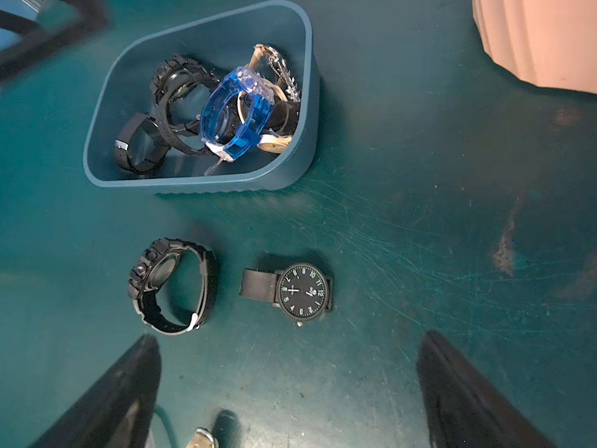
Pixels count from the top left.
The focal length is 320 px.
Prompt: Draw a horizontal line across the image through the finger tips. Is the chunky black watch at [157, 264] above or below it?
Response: above

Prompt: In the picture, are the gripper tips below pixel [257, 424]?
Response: no

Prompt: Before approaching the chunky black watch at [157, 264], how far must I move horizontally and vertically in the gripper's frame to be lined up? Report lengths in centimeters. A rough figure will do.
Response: left: 11 centimeters, down: 10 centimeters

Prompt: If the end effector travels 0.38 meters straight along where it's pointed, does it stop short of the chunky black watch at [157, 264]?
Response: no

